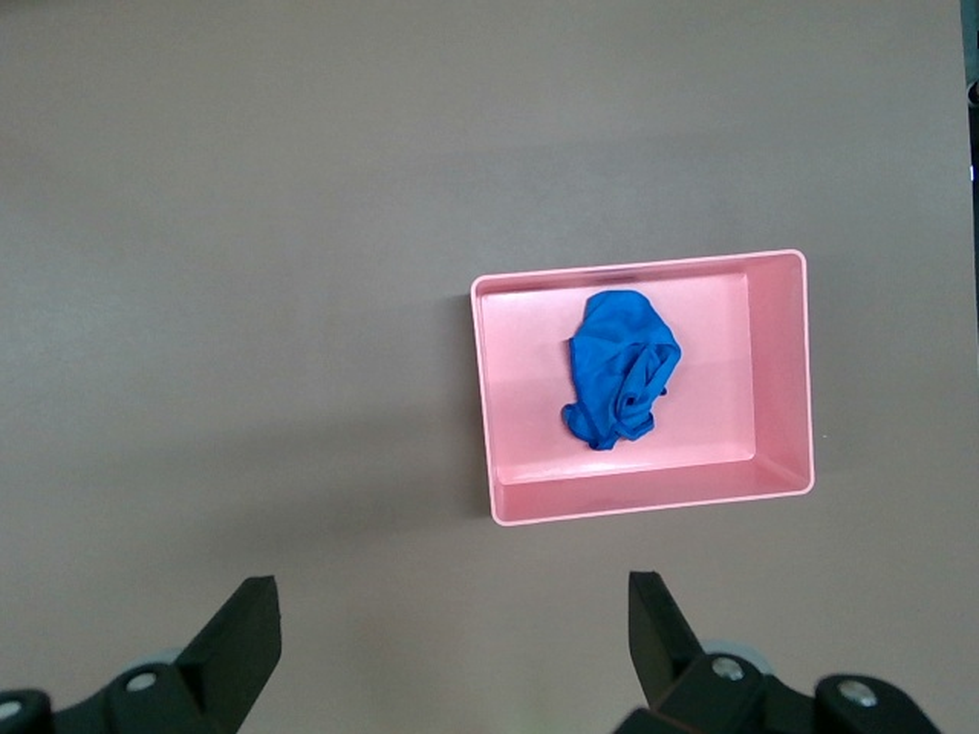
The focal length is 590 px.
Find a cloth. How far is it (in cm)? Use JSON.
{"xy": [623, 350], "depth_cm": 61.8}
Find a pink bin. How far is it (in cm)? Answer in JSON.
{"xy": [728, 439], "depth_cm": 67.4}
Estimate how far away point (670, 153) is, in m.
0.642
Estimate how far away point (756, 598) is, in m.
0.695
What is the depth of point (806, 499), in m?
0.686
